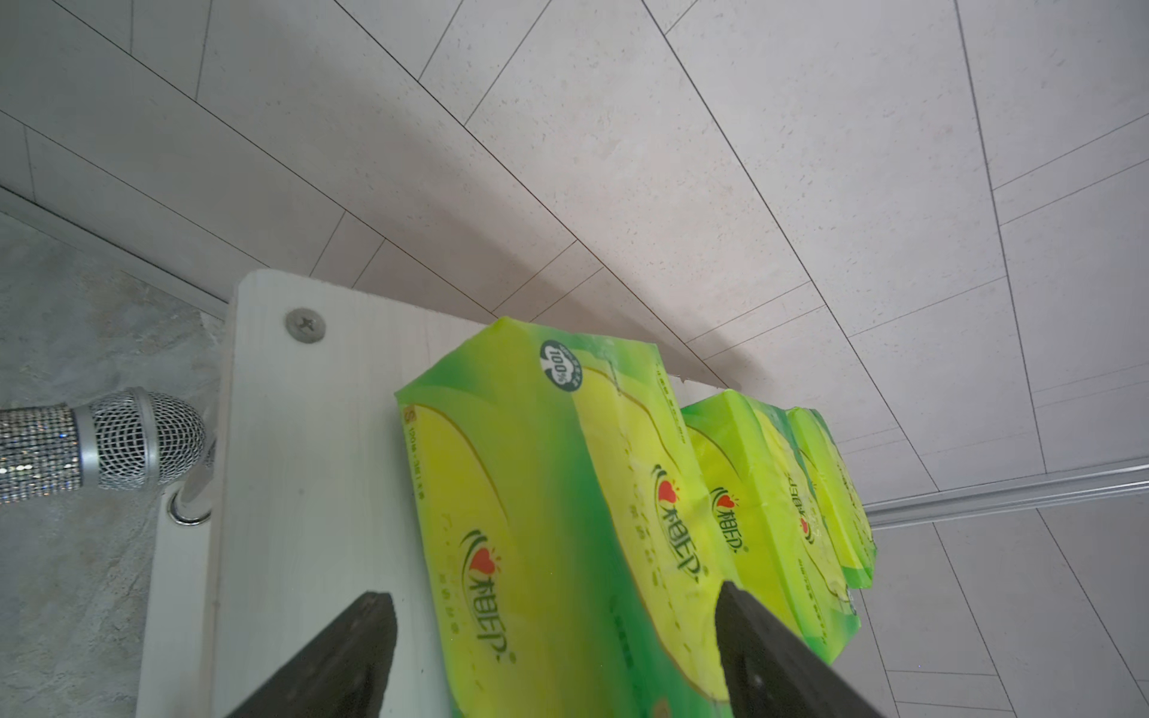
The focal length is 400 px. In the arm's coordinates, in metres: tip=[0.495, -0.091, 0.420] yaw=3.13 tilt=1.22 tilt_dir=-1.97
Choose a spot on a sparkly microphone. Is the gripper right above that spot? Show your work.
Sparkly microphone: pixel (142, 438)
Going straight down, the gripper lands at: (561, 600)
Offset right in the image ≈ -0.093 m
Offset up in the image ≈ 0.077 m
Image right, in the arm's axes = (cos(yaw), sin(yaw)) = (cos(3.13), sin(3.13)) = (-1.000, 0.012)
Image up, in the arm's axes = (-sin(yaw), cos(yaw)) = (-0.012, -1.000)
Move = offset right × image right + offset up × image up = -0.093 × (-1.000, 0.012) + 0.077 × (-0.012, -1.000) = (0.092, -0.078) m
Target = tip + move = (0.495, -0.091) + (0.092, -0.078) = (0.587, -0.169) m
Length of the move = √(0.092² + (-0.078)²) = 0.121 m
Lined up (within 0.02 m)? 0.121 ≥ 0.02, so no
